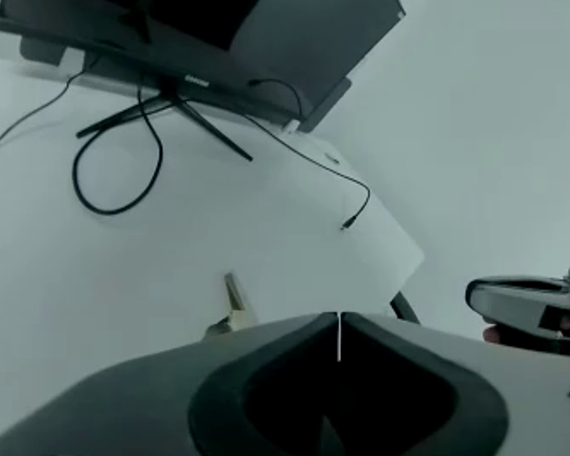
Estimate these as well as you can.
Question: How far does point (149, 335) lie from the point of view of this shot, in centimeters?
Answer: Roughly 24.7 cm from the viewpoint.

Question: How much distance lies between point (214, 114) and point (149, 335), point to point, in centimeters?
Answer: Straight line: 50.6 cm.

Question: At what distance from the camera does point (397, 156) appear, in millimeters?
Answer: About 862 mm.

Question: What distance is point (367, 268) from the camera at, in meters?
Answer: Maybe 0.560 m.

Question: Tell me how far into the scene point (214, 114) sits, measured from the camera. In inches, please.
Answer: It's 23.1 in away.

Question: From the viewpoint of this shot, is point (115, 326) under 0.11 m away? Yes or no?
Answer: no

